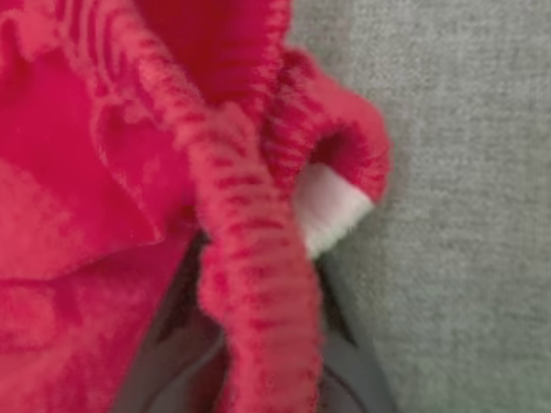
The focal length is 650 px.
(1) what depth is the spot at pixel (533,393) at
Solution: 0.084 m
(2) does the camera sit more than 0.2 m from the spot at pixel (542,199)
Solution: no
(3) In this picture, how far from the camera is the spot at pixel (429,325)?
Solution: 0.091 m
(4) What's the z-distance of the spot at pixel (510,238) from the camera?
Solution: 0.090 m
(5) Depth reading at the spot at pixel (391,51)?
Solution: 0.105 m
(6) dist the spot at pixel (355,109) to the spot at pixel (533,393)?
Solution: 0.043 m
